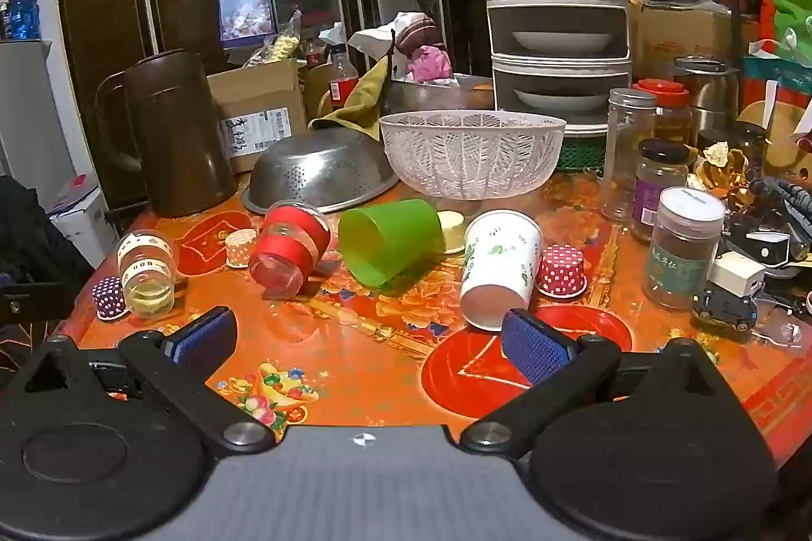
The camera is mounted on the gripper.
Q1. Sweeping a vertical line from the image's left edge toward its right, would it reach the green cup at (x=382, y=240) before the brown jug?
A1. no

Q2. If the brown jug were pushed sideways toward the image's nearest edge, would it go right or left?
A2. left

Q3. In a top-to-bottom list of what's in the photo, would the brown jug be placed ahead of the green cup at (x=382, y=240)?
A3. yes

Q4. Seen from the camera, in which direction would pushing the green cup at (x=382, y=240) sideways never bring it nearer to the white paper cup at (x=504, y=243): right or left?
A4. left

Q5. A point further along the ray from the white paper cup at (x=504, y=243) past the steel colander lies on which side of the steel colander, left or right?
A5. left

